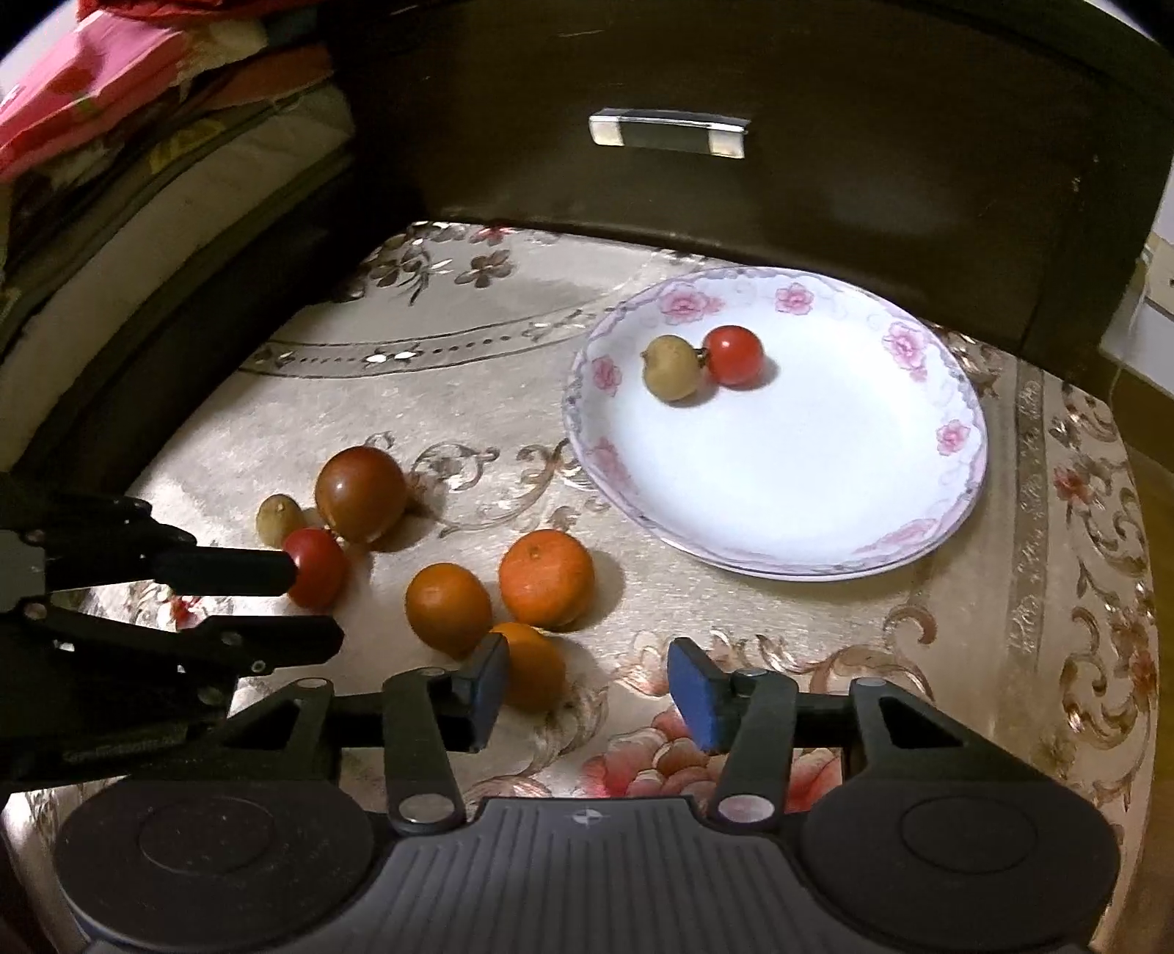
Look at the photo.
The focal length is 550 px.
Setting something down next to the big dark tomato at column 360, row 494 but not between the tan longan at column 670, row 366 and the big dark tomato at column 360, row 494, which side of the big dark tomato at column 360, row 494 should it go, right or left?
Left.
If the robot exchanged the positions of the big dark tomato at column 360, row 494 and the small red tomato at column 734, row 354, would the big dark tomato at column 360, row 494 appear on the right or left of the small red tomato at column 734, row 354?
Right.
